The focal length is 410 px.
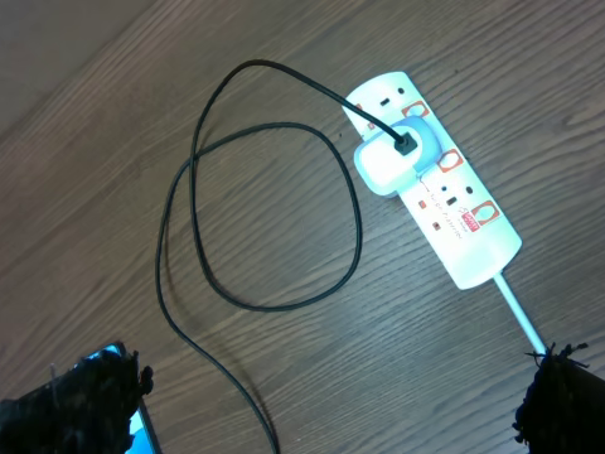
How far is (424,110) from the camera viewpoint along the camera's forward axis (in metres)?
0.357

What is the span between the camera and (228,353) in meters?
0.444

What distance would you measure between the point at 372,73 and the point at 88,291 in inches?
16.54

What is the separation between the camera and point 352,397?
1.285ft

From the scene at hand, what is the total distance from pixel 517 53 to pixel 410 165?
0.151 meters

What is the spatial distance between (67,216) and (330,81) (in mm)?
374

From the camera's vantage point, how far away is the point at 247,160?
0.447 metres

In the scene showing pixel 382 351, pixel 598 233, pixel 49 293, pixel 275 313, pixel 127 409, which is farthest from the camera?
pixel 49 293

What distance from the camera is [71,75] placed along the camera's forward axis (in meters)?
0.549

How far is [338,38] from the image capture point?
16.27 inches

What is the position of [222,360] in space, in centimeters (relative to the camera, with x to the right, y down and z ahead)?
(-8.4, 14.2, 44.7)

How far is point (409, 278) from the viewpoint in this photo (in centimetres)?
37.6

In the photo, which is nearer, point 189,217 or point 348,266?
point 348,266

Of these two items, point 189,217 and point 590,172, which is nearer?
point 590,172

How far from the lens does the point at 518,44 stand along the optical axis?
34.7 centimetres

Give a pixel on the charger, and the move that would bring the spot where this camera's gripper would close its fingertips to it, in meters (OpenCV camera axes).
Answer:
(386,162), offset (0.061, -0.088, 0.238)

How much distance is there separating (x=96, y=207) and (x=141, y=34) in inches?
8.55

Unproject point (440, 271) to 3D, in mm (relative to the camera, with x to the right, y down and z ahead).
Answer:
(127, 41, 365)
